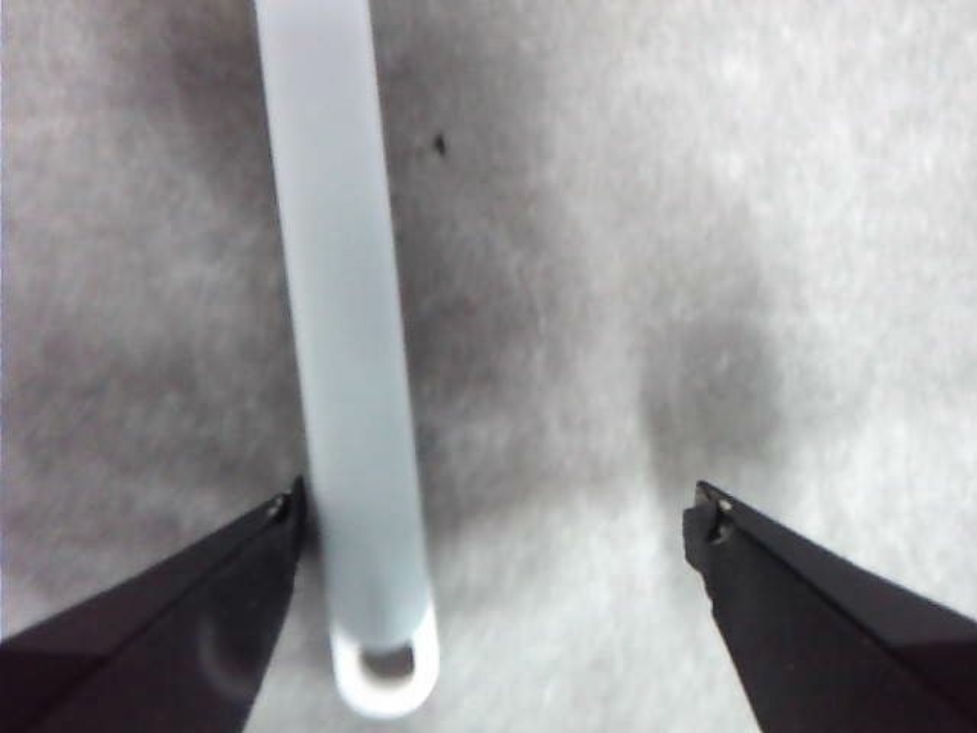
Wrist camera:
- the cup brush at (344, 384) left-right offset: left: 2.8 cm
